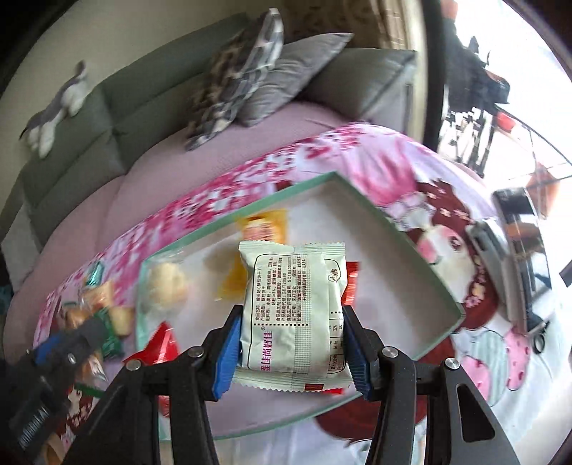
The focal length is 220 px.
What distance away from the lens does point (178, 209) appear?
35.8 cm

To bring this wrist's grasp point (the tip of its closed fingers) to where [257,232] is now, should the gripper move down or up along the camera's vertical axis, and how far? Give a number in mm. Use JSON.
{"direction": "up", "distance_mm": 56}

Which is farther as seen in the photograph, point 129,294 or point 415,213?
point 129,294

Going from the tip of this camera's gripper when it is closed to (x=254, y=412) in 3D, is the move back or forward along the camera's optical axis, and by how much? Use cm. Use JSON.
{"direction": "forward", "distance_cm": 2.4}

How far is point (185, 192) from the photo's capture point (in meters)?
0.398

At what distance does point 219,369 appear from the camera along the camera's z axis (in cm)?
7.1

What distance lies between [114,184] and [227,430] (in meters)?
0.996

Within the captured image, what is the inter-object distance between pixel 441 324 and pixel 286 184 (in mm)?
279

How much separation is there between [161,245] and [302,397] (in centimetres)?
29.5

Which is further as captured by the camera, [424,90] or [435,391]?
[424,90]

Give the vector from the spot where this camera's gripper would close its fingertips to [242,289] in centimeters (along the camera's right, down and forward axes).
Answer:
(-4.4, -0.3, 6.7)

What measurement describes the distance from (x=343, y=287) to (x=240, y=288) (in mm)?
112

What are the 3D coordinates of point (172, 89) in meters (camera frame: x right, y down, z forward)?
(-0.496, -0.688, 0.639)

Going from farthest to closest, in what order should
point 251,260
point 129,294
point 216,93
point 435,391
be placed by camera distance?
point 216,93, point 129,294, point 251,260, point 435,391

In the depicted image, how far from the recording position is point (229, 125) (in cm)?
49.6

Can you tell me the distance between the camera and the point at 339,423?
0.444 feet

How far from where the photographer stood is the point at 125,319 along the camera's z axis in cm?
21.7

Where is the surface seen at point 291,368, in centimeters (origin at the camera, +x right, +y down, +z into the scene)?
(0.1, 5.4, 9.3)

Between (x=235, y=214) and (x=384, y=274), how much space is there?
0.611 ft

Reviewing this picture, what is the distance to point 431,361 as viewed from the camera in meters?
0.145

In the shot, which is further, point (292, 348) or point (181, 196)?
point (181, 196)

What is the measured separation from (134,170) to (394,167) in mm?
809

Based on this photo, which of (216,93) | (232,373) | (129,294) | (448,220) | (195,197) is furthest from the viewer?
(216,93)

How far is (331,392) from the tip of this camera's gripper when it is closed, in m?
0.088

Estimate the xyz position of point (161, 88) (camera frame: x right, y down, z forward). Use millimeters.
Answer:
(-557, -708, 627)

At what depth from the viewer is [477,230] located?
19.8 cm

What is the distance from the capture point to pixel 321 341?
97mm
